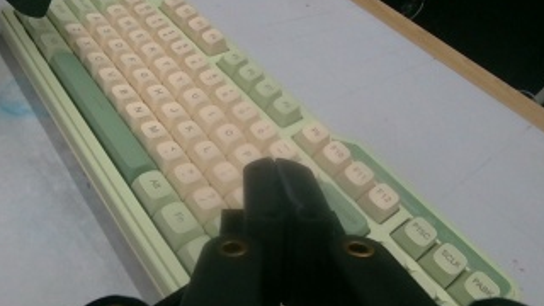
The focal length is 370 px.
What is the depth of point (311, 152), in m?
0.227
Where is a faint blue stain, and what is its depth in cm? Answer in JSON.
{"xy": [12, 102], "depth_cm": 24.8}
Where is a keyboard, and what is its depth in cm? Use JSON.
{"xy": [170, 109], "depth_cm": 23.0}
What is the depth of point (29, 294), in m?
0.174
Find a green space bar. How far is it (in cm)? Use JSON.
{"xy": [133, 162], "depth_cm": 20.0}
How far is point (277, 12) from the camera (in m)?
0.409
